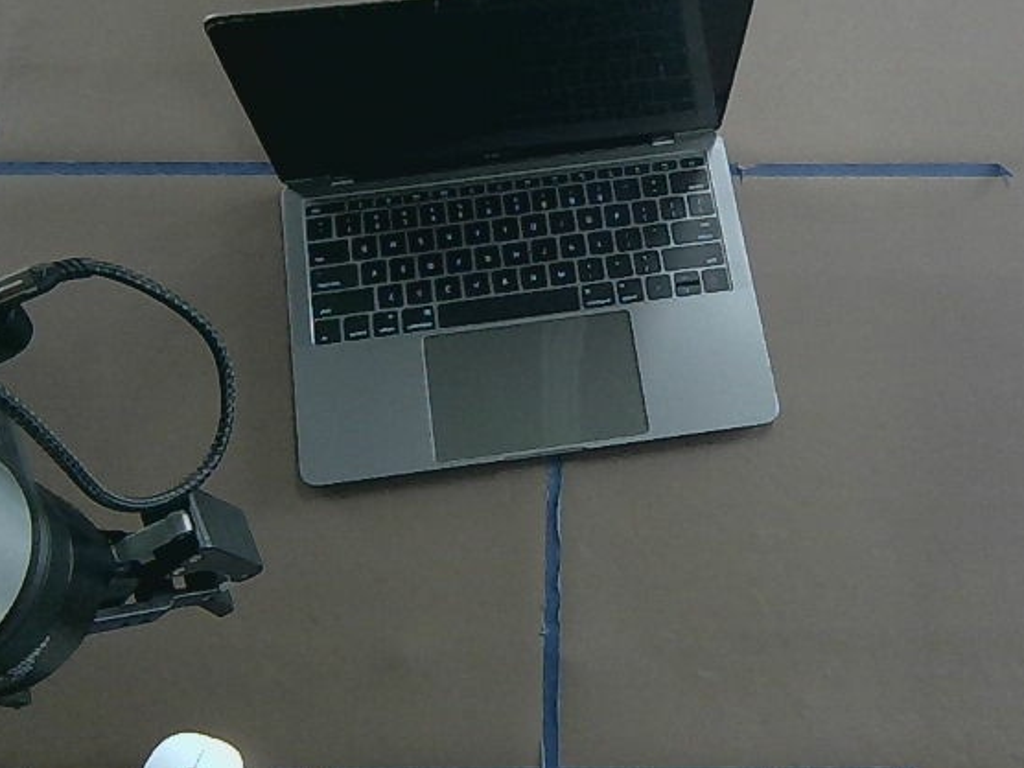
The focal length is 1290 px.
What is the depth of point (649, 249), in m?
0.865
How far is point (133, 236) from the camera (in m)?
0.881
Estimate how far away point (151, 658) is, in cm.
78.2
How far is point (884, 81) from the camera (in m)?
0.929
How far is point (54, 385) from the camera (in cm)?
84.1
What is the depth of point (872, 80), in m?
0.929
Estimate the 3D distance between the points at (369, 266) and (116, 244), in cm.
17.6
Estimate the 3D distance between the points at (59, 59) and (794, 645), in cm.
65.4
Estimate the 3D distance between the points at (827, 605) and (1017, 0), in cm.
47.0
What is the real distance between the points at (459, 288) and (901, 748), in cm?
39.7
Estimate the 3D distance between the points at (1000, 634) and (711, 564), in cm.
18.1
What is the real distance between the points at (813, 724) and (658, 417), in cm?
20.8
